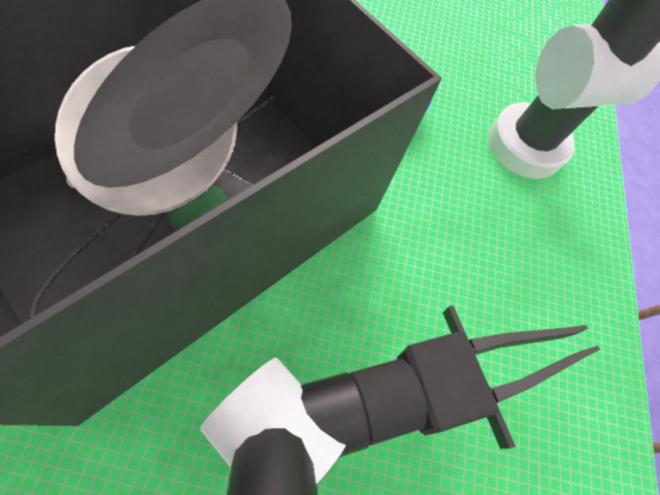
distance camera to the plate near 180,90 = 347 millimeters
pixel 350,242 camera depth = 505 millimeters
nearer item, pixel 306,437 vs pixel 123,204 = pixel 306,437
pixel 306,437–the plate near 180,90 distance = 300 millimeters
pixel 185,339 camera depth = 404 millimeters
pixel 123,204 / pixel 350,242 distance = 254 millimeters
range to pixel 10,138 = 444 millimeters
